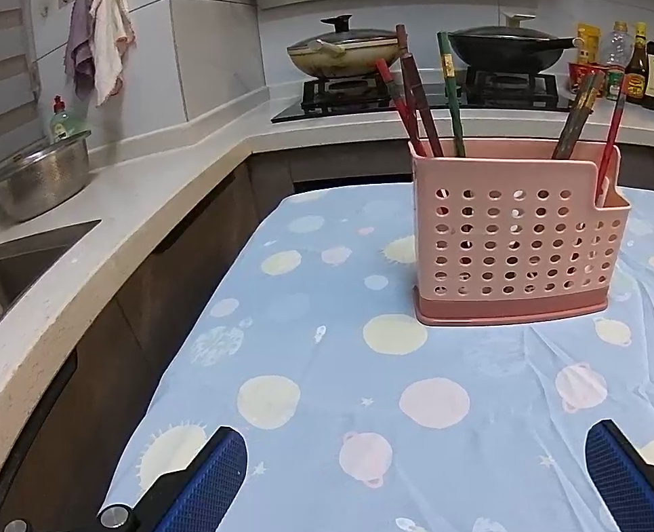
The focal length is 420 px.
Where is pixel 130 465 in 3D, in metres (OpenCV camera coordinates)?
(-0.156, 0.142, 0.265)

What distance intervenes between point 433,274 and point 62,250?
500 mm

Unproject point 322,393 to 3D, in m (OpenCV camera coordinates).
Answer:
(-0.005, 0.093, 0.299)

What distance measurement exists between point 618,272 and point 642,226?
0.490ft

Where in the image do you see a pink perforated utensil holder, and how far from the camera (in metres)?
(517,233), 0.292 metres

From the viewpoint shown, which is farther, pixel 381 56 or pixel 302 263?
pixel 381 56

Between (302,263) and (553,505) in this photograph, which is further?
(302,263)

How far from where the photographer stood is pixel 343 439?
0.262 m

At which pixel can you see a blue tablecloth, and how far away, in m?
(466, 440), 0.242 m

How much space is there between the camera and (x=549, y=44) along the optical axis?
0.718m

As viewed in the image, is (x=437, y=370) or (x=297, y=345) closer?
(x=437, y=370)

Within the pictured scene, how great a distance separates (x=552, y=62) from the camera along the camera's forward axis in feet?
2.907

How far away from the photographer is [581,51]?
3.491 ft

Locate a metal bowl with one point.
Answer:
(43,182)

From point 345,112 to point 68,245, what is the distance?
2.135ft

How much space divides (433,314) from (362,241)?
6.51 inches

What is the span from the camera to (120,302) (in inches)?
18.73

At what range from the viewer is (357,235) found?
0.501 metres

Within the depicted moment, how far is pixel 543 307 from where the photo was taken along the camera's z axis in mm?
326

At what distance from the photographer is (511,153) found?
320 millimetres
